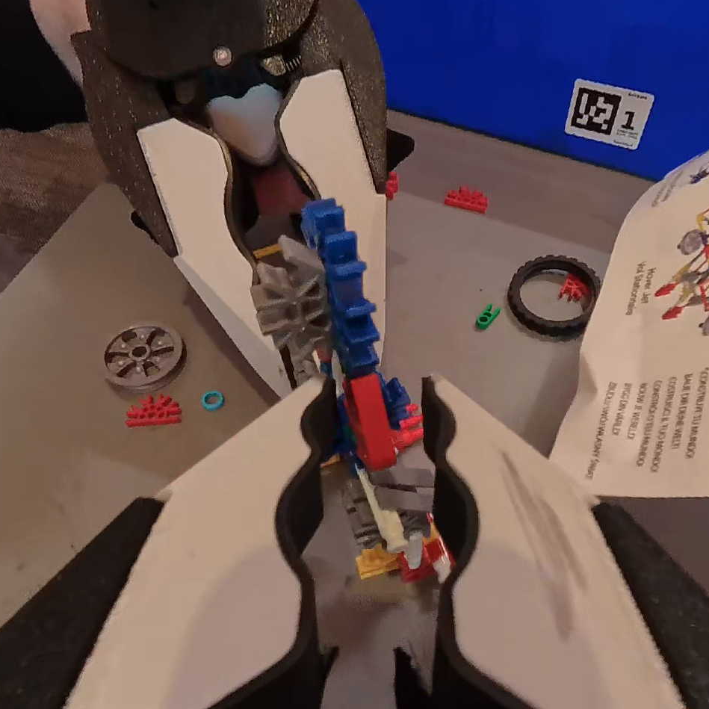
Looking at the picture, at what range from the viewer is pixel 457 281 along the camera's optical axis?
0.31 m

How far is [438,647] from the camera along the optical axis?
0.231 ft

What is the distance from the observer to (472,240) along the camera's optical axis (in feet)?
1.07

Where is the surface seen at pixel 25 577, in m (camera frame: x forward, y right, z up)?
(0.223, -0.123, -0.086)

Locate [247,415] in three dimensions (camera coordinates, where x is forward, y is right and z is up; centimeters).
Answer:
(26.5, -4.6, -2.9)

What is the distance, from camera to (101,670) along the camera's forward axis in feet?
0.21

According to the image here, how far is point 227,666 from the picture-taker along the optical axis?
0.215ft

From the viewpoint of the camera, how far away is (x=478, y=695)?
6.4 centimetres

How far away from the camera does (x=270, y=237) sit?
0.33 metres

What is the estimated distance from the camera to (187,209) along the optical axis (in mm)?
211

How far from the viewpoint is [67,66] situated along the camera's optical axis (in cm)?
32.0

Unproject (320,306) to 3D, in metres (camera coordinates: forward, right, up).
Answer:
(0.146, -0.007, 0.010)
